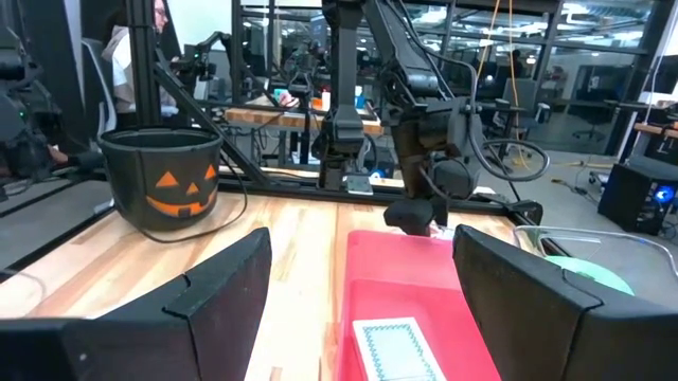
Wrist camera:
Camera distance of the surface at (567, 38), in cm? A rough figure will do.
447 centimeters
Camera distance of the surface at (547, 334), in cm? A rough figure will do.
7 centimeters
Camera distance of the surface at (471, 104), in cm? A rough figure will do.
43 centimeters
